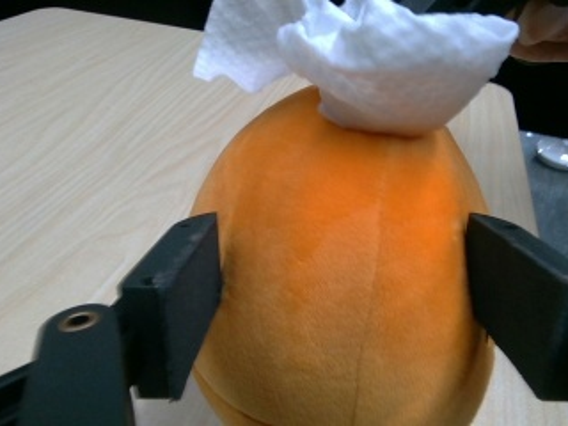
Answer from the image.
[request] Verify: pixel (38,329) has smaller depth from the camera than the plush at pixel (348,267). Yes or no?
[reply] no
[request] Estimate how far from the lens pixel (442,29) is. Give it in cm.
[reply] 8.5 centimeters
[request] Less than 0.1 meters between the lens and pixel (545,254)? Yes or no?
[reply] yes
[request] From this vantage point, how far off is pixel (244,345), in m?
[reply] 0.083 meters
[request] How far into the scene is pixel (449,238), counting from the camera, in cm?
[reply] 8.7 centimeters
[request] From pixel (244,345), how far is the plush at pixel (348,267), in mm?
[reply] 28 millimeters
